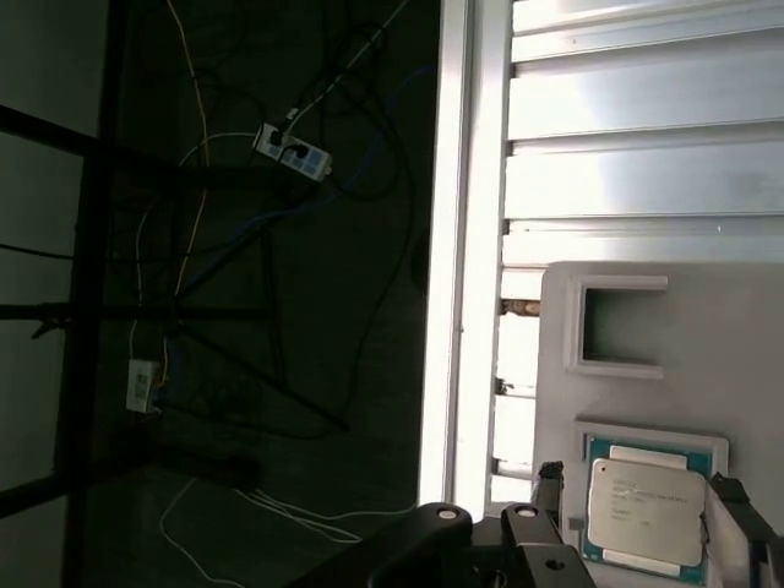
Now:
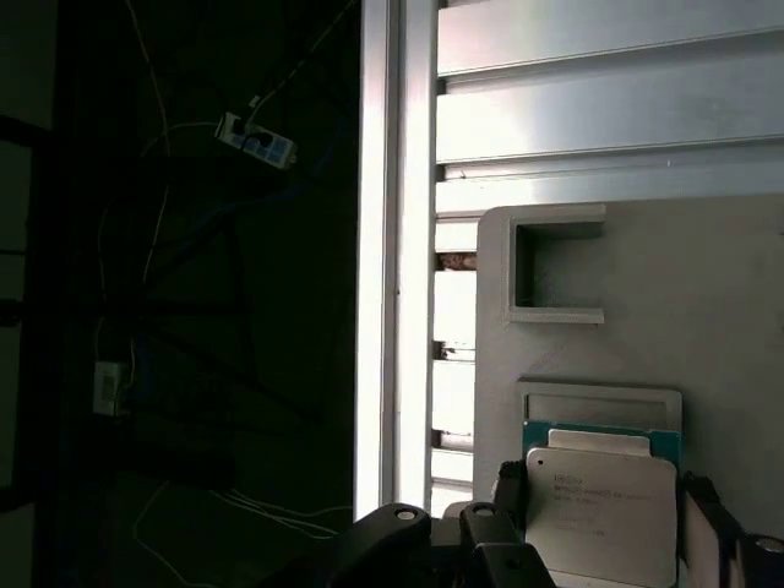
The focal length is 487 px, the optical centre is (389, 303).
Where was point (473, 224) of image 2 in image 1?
[538, 275]
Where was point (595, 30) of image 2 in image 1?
[655, 107]
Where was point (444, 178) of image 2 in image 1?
[509, 230]
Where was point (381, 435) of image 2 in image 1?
[447, 461]
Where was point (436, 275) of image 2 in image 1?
[501, 318]
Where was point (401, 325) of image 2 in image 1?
[466, 361]
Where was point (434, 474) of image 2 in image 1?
[493, 498]
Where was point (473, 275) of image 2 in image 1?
[536, 321]
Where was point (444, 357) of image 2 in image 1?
[504, 392]
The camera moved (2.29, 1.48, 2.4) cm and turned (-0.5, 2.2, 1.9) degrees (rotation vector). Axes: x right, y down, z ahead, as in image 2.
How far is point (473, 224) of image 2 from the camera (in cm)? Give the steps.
Match in image 1: (538, 275)
Lens distortion: small
Corrected for the turn = (538, 275) rotated by (0.5, -2.2, -1.9) degrees = (517, 266)
Shift in x = 517 - 473 = 44 px
Pixels from centre = 517 - 389 = 128 px
Depth = (focal length * move right - pixels from centre * move ahead) / shift = (487 * 2.29 - 128 * 2.4) / 44 = (1115.23 - 307.2) / 44 = 808.03 / 44 = 18.4 cm
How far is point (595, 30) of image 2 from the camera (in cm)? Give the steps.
Match in image 1: (655, 107)
Lens distortion: small
Corrected for the turn = (655, 107) rotated by (0.5, -2.2, -1.9) degrees = (626, 98)
Shift in y = 98 - 30 = 68 px
Pixels from centre = 98 - 303 = -205 px
Depth = (focal length * move down - pixels from centre * move ahead) / shift = (487 * 1.48 - (-205) * 2.4) / 68 = (720.76 - (-492)) / 68 = 1212.76 / 68 = 17.8 cm
